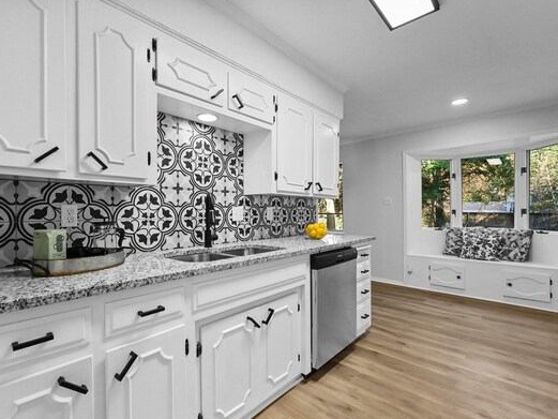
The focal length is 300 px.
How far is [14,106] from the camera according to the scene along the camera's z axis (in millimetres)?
1034

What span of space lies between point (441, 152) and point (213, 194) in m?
3.79

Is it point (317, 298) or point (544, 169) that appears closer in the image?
point (317, 298)

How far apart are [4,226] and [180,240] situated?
35.3 inches

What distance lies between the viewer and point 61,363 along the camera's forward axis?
0.87 metres

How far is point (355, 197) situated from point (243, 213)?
10.6ft

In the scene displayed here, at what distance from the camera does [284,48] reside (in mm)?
2292

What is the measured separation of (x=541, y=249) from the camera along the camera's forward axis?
3939mm

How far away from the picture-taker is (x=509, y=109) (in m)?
3.87

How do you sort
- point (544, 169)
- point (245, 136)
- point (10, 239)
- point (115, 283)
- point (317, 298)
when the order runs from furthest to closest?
1. point (544, 169)
2. point (245, 136)
3. point (317, 298)
4. point (10, 239)
5. point (115, 283)

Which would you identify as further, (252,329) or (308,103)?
(308,103)

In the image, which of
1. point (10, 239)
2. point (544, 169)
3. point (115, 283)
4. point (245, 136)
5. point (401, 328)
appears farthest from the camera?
point (544, 169)

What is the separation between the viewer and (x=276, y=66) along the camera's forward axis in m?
2.28

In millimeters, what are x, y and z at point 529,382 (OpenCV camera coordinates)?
(1689, 1173, 2113)

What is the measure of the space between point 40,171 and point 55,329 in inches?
25.1

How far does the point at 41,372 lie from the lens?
82 centimetres

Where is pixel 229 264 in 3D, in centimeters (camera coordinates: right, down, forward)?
(-24, 26, 140)

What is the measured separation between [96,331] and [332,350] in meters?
1.69

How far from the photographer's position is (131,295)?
1.05 m

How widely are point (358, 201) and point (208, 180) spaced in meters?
3.57

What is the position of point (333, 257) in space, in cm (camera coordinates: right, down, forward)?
(39, 35, 217)

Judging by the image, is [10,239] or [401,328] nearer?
[10,239]

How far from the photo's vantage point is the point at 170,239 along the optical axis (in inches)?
73.2
